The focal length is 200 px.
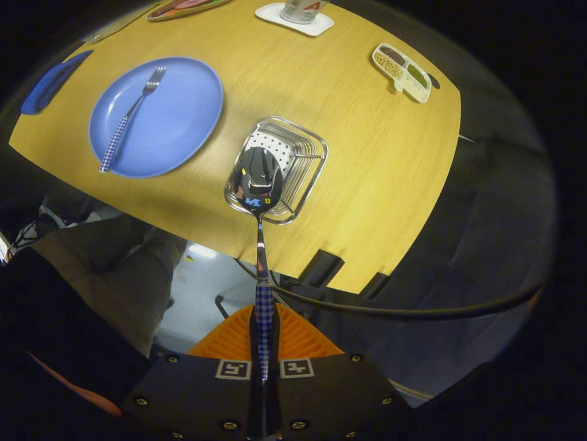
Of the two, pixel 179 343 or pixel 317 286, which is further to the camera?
pixel 179 343

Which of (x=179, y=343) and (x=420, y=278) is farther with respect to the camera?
(x=179, y=343)

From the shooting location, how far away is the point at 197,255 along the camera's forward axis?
1.108m

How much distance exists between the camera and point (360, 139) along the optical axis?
289mm

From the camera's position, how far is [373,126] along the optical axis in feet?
0.941

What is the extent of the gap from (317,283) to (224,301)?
1137mm

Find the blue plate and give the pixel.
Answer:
(175, 122)

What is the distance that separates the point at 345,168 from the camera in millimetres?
299

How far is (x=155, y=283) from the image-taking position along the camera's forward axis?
39.6 cm

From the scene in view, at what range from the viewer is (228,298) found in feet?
4.061

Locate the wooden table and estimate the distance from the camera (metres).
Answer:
(377, 159), 0.308 metres

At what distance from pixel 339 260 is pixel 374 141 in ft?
0.817

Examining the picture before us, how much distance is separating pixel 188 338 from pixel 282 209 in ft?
5.686

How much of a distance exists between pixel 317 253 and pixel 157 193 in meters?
0.278

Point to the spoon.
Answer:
[258,184]

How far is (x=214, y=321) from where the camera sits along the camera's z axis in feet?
4.147

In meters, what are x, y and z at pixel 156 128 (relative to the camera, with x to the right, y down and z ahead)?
(-0.179, -0.148, 0.199)

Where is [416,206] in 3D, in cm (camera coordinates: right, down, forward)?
(26.2, -3.7, 36.6)

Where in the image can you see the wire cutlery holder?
[305, 160]

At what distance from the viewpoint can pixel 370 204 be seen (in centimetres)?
33.3

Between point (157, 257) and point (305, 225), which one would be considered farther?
point (157, 257)

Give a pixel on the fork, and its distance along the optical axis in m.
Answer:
(116,143), 0.175 m
